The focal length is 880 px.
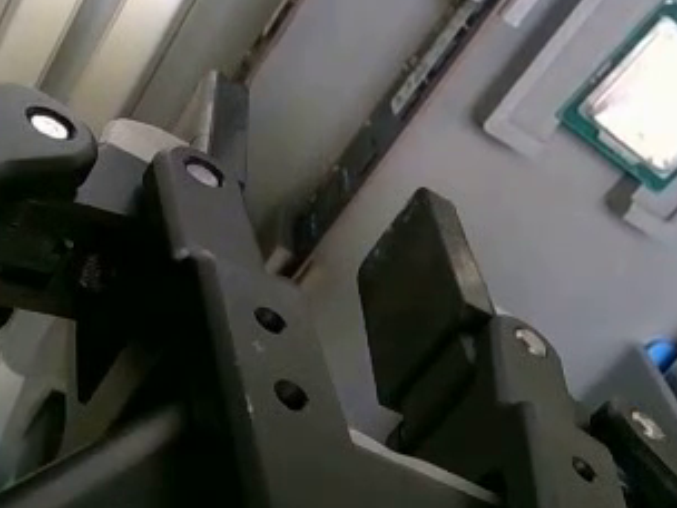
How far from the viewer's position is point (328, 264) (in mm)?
249

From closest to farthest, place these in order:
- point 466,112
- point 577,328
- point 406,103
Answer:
point 406,103 < point 466,112 < point 577,328

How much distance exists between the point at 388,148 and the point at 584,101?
51 millimetres

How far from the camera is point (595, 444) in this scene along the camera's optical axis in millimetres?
111

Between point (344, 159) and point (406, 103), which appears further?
point (344, 159)

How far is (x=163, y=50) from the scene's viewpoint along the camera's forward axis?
218mm

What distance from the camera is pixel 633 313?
26.4cm

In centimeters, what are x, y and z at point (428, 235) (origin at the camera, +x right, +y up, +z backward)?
(1.5, 0.3, -15.3)

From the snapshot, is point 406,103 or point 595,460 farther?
point 406,103

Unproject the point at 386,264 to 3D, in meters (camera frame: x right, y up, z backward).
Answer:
(0.008, -0.002, -0.161)

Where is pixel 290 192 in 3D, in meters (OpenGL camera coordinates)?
(-0.013, 0.017, -0.236)

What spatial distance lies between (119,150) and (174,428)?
5.5cm

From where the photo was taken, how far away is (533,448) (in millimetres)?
100

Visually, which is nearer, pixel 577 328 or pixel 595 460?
pixel 595 460

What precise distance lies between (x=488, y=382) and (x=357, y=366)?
0.497 feet

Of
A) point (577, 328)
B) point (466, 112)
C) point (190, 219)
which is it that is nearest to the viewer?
point (190, 219)

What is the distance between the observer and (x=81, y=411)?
0.345 ft

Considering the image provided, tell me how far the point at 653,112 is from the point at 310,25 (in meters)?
0.087

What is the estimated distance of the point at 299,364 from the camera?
0.282 ft

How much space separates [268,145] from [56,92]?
5.7 centimetres

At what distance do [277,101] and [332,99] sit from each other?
0.047 ft

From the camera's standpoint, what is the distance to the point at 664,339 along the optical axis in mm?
270

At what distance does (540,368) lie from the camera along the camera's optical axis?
125 millimetres
